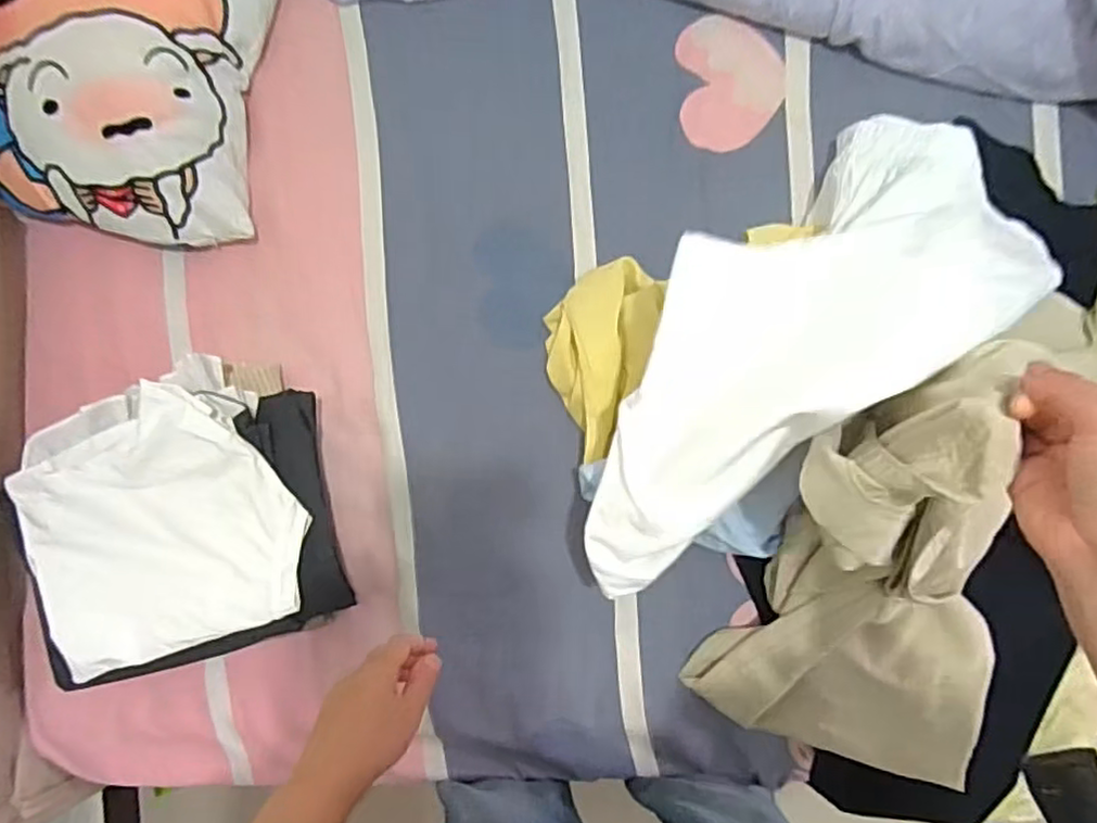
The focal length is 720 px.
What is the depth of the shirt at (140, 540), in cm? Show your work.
Edges: (45, 633), (306, 509)
True size ≈ 28.9 cm
Size in pixels = √((306 − 45)² + (633 − 509)²) = 289 px
Distance from the camera = focal length × true size ÷ size in pixels = 720 × 28.9 ÷ 289 = 72.0 cm
